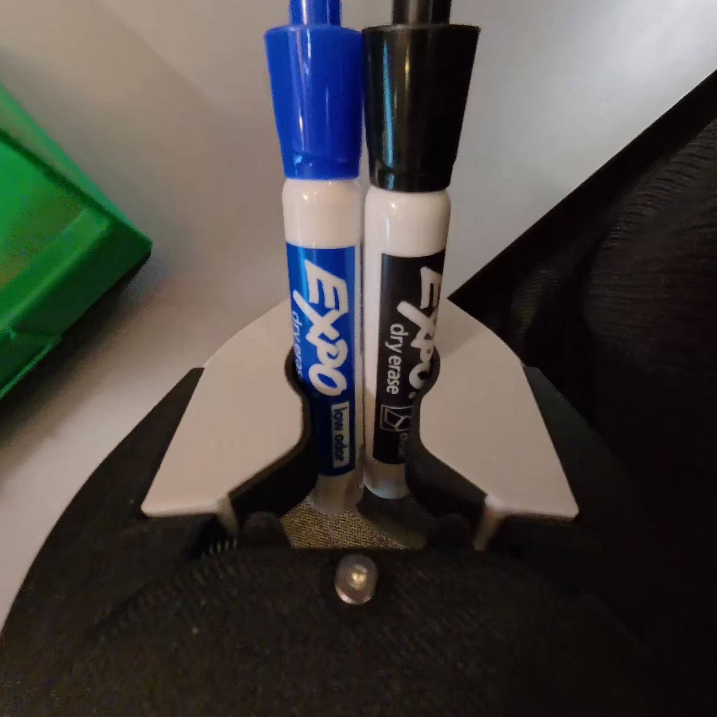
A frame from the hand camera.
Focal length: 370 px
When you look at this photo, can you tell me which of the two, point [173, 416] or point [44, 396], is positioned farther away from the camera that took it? point [44, 396]
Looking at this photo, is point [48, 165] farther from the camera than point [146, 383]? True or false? False
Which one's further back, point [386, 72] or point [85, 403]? point [85, 403]
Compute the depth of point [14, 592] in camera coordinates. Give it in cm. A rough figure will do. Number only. 20
